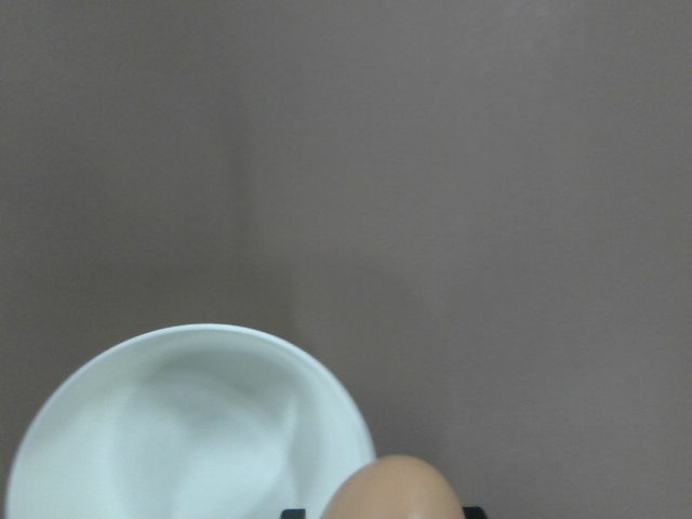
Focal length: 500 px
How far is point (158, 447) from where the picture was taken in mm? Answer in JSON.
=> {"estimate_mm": 200}
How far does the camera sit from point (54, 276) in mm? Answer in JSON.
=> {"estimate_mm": 197}
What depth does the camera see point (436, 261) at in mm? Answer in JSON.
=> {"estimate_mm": 217}
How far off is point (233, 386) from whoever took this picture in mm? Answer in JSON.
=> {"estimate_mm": 202}
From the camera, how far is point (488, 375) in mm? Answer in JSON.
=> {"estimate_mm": 221}
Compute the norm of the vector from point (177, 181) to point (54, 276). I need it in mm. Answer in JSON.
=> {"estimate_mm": 61}
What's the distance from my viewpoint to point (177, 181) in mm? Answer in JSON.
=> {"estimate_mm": 203}
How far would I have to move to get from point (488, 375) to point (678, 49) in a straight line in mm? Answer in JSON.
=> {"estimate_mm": 175}
